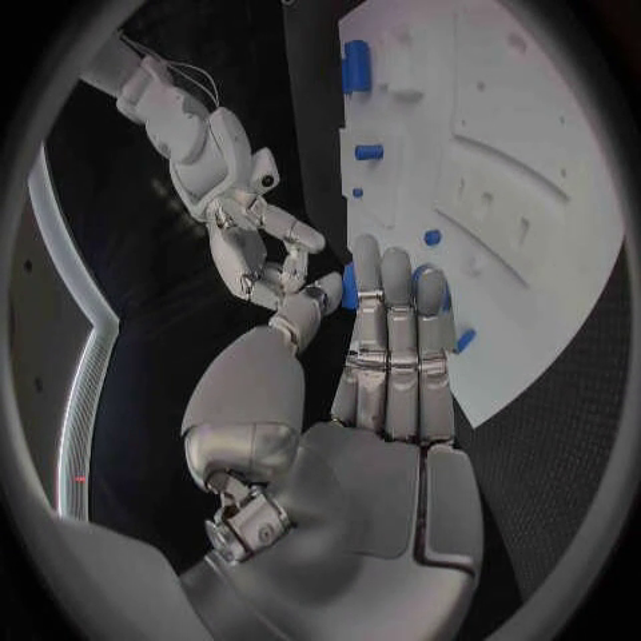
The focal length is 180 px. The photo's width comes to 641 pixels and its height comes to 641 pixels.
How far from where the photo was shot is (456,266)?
6.52 inches

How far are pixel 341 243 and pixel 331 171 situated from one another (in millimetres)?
153

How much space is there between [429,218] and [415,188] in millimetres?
33

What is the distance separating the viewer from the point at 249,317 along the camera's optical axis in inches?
34.54

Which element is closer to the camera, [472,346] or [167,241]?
[472,346]

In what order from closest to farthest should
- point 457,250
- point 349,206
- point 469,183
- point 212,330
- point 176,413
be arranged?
1. point 469,183
2. point 457,250
3. point 349,206
4. point 176,413
5. point 212,330

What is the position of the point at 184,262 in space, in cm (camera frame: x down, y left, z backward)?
(-35.6, 105.3, -111.7)

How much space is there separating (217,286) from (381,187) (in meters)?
1.14

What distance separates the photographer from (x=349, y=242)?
16.68 inches

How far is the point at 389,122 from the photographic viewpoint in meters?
0.17

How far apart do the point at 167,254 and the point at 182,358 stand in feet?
2.36

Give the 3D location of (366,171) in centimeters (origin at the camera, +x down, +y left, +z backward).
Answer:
(-18.2, -6.4, -23.9)

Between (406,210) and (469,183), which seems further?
(406,210)

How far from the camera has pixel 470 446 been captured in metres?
0.20

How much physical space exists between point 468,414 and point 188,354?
1076mm

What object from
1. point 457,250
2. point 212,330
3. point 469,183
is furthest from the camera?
point 212,330

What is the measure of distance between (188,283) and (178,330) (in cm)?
38.3

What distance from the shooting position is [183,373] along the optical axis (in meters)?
0.72

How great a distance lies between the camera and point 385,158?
193 millimetres

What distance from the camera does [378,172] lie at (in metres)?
0.22

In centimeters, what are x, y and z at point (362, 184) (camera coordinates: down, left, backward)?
(-17.6, -6.1, -26.1)

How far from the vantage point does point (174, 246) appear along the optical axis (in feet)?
3.29

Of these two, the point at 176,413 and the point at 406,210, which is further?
the point at 176,413
